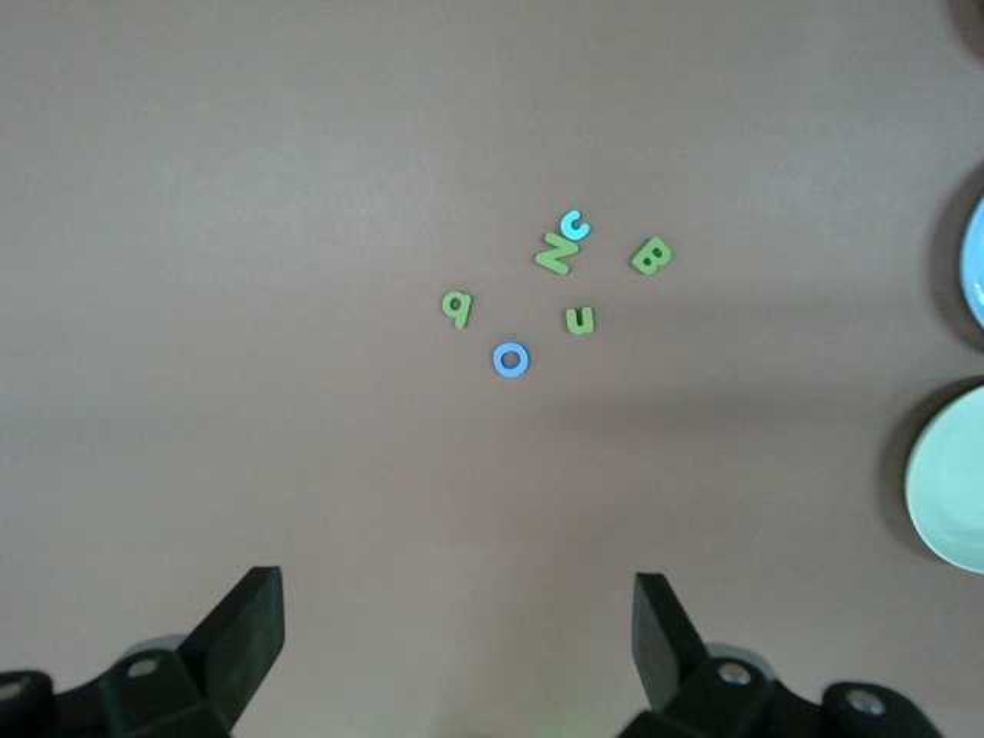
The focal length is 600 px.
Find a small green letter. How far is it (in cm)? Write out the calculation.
Position in the image: (654, 254)
Edge pixels: (638, 271), (664, 245)
Size in pixels = √((664 − 638)² + (271 − 245)²) = 37 px
Physical size ≈ 3.3 cm
Distance = focal length × physical size ÷ size in pixels = 600 × 3.3 ÷ 37 = 53.5 cm
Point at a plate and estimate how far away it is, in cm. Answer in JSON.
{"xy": [944, 477], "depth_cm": 57.7}
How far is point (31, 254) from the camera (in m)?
0.556
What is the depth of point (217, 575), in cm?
62.3
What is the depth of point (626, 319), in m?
0.557
